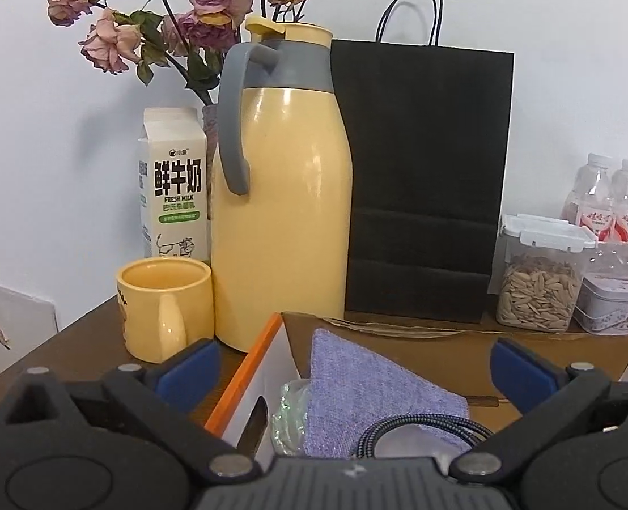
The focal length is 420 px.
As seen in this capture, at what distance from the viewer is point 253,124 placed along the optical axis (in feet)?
1.159

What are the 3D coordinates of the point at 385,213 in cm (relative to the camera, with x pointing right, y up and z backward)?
(8.4, 4.9, -49.4)

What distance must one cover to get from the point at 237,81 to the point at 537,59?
1.458 feet

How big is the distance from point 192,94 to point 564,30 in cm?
57.6

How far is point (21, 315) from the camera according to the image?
2.731 ft

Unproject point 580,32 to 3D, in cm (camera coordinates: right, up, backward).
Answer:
(38.2, 32.5, -46.5)

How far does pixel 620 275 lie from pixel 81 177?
0.911 metres

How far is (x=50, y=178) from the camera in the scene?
71.8cm

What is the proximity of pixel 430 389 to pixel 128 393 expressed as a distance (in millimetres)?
268

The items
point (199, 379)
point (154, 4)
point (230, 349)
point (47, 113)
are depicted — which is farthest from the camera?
point (47, 113)

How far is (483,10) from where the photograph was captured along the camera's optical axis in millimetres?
492

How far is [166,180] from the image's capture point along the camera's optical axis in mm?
464

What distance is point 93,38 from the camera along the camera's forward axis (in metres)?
0.372

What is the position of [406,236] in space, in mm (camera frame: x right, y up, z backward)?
(109, 22, -493)

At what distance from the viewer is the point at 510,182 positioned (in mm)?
554

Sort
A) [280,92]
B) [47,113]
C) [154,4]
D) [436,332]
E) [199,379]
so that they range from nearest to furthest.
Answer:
[199,379] → [436,332] → [280,92] → [154,4] → [47,113]

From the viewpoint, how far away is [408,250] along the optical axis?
497 millimetres

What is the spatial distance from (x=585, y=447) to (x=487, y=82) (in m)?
0.455

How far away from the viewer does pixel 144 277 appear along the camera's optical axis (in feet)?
1.361

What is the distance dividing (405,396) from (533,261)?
10.69 inches

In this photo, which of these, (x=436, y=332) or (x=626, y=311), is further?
(x=626, y=311)

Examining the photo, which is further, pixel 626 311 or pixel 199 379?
pixel 626 311

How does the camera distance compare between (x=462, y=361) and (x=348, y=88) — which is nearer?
(x=462, y=361)
